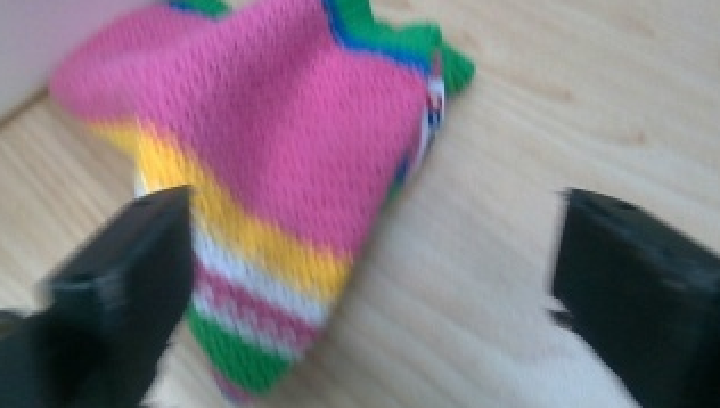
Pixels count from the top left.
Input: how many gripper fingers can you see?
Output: two
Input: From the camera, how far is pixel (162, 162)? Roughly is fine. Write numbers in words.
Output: Thirteen centimetres
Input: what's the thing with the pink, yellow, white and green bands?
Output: a knitted fabric item
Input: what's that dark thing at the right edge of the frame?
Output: a black gripper finger
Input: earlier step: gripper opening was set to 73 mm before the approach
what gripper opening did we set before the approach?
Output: The gripper opening was set to 73 mm.
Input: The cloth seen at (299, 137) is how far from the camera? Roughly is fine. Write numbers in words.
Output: Sixteen centimetres
